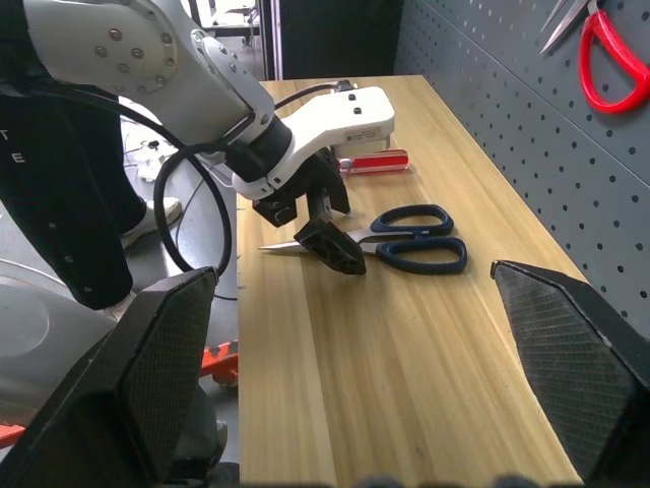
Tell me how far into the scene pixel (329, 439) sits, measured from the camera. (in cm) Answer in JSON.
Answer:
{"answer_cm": 24.7}
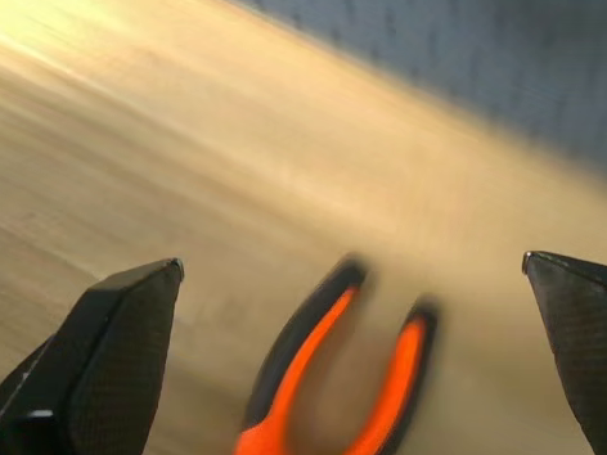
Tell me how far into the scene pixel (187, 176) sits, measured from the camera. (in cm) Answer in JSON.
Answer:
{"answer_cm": 22.1}
